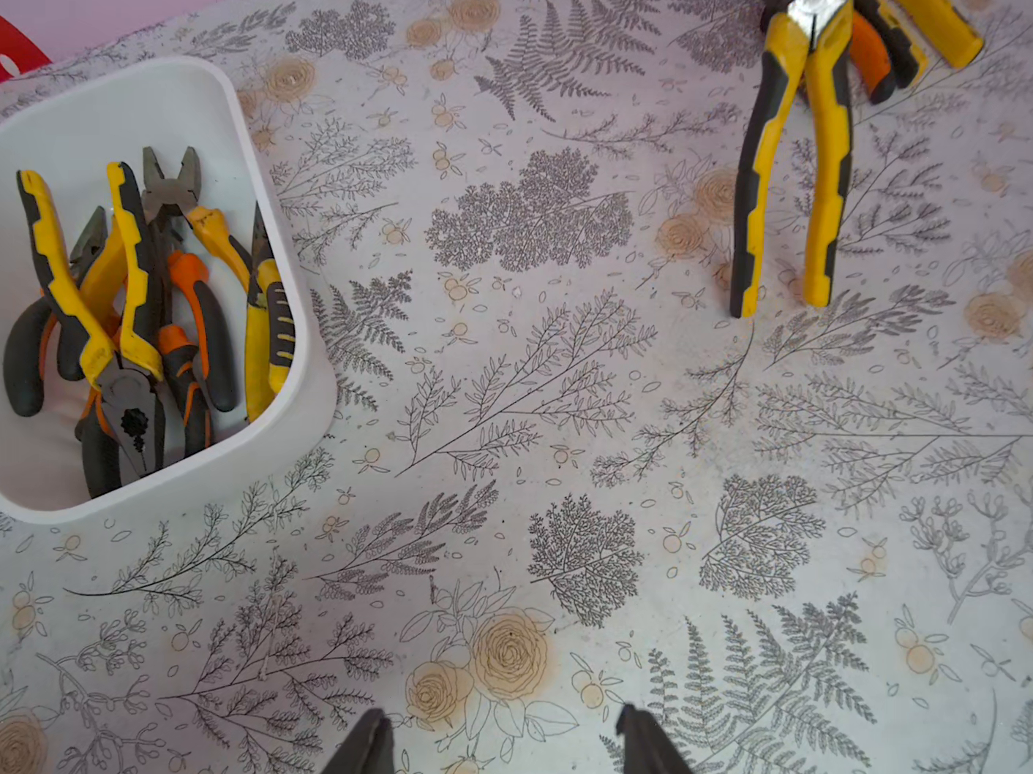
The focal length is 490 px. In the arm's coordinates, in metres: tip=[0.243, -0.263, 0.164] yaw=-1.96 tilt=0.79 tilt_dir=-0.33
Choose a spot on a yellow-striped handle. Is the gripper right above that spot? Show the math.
Yellow-striped handle: pixel (827, 65)
Spot straight below the gripper: (540, 664)
Offset right in the image ≈ 0.119 m
Offset up in the image ≈ 0.211 m
Image right, in the arm's axes = (cos(yaw), sin(yaw)) = (cos(-1.96), sin(-1.96)) = (-0.379, -0.925)
Image up, in the arm's axes = (-sin(yaw), cos(yaw)) = (0.925, -0.379)
Move = offset right × image right + offset up × image up = 0.119 × (-0.379, -0.925) + 0.211 × (0.925, -0.379) = (0.150, -0.190) m
Goal = tip + move = (0.243, -0.263) + (0.150, -0.190) = (0.393, -0.453) m
Length of the move = √(0.150² + (-0.190)²) = 0.242 m
Lined up (within 0.02 m)? 0.242 ≥ 0.02, so no
